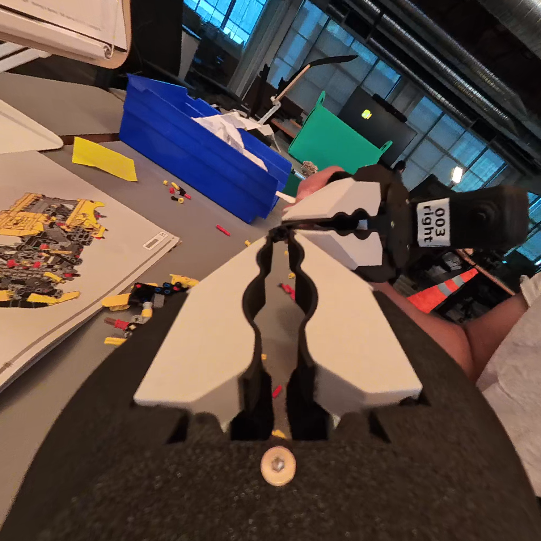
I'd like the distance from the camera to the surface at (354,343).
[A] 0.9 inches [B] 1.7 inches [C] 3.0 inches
C
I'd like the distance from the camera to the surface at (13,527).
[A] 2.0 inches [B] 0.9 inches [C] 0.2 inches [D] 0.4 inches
A
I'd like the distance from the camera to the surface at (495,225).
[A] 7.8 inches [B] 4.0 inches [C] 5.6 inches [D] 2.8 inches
A
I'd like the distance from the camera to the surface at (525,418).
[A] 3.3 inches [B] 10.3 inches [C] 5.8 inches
B
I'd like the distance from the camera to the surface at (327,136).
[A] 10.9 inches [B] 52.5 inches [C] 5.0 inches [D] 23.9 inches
B
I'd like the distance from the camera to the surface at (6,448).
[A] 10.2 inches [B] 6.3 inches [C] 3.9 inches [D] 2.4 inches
B
